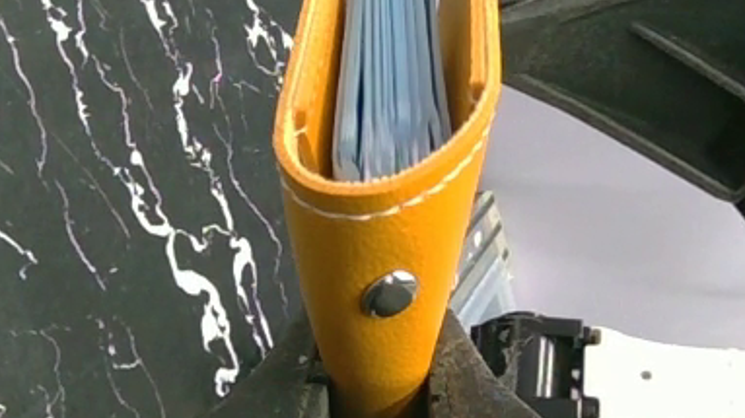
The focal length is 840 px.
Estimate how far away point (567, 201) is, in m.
0.797
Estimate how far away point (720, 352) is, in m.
0.507
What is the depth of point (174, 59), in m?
0.443
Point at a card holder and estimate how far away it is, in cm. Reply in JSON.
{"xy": [376, 228], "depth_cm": 8.6}
